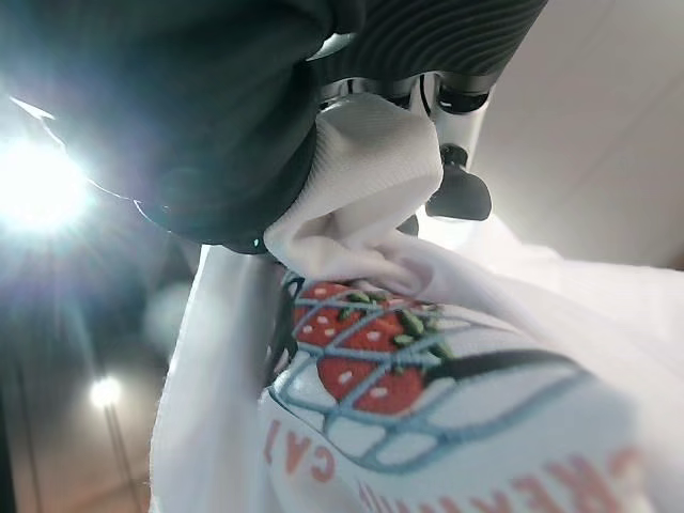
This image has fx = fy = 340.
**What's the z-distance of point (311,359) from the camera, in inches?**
2.8 inches.

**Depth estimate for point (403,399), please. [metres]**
0.062 metres.

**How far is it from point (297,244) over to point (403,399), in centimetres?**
3.8 centimetres.

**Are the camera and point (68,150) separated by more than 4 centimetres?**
Yes.

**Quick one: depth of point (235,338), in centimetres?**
8.6 centimetres.

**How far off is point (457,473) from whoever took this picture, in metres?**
0.061 metres.

